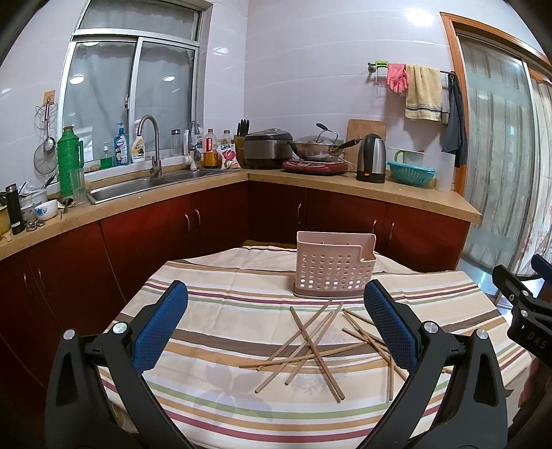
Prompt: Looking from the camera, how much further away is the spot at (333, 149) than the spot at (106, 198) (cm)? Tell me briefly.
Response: Roughly 44.5 centimeters.

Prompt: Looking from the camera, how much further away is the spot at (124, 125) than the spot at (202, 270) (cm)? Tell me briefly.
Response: Roughly 44.5 centimeters.

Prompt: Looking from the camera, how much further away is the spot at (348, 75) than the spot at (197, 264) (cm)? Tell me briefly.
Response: Roughly 49.1 centimeters.

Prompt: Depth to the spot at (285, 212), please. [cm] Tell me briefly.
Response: Looks like 105.0 centimeters.

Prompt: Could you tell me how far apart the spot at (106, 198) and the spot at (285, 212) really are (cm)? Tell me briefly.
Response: Looks like 80.9 centimeters.

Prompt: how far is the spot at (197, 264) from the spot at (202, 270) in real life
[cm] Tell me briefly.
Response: It's about 6.0 centimeters.

